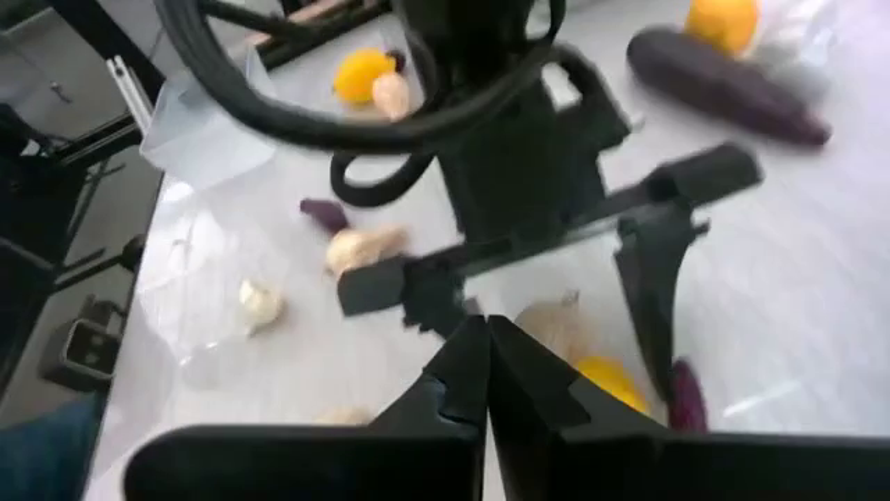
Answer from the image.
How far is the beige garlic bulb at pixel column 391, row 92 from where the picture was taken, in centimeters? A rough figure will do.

44

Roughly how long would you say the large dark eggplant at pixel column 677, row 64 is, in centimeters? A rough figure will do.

15

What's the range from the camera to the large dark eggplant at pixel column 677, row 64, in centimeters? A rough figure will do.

33

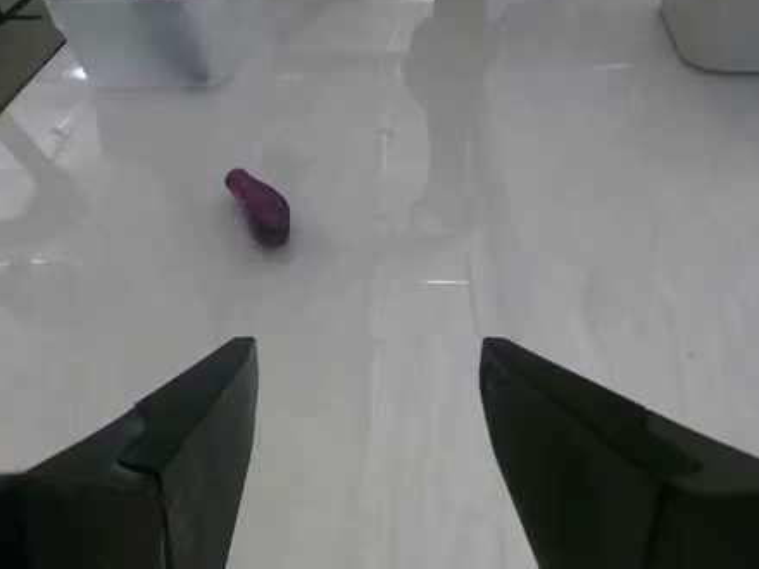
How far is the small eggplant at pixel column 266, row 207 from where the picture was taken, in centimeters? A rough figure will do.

28

